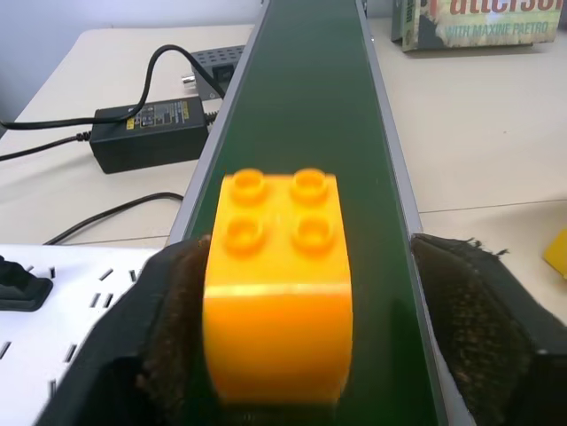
- For a two-finger grasp, how wide is the block? I need it in centimetres.
- Something like 3.2 centimetres.
- How big is the block along its longest side? I need it in centimetres.
- About 5.9 centimetres, I think.
